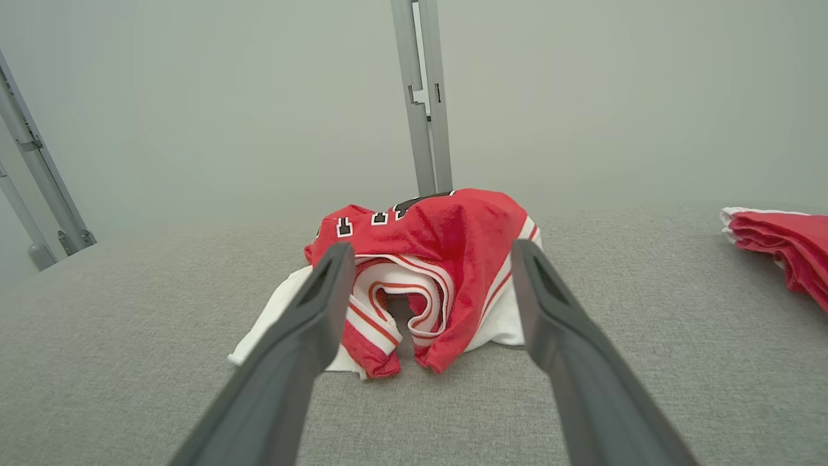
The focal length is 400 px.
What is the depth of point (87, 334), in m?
0.379
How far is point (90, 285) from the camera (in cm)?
47.6
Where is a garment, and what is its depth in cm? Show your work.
Position in the image: (430, 244)
Endpoints: (416, 199), (441, 370)
Apparent size = √((441 - 416)² + (370 - 199)²) = 173 px
True size ≈ 12.5 cm
Distance from the camera = focal length · true size / apparent size = 400 · 12.5 / 173 = 28.9 cm
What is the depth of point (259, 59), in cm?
81.1
